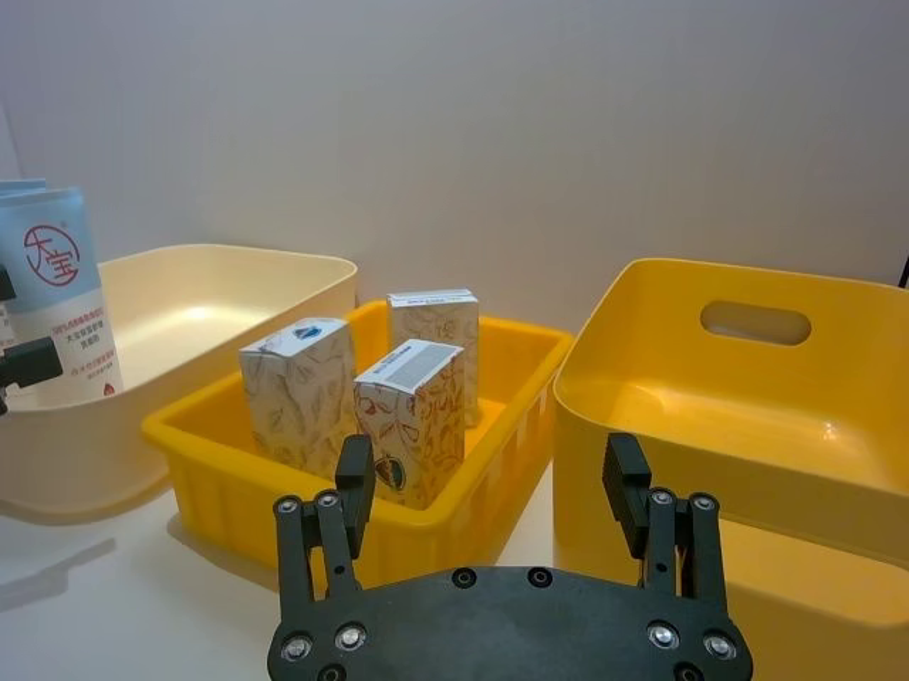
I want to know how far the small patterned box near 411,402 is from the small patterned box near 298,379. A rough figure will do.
0.08 metres
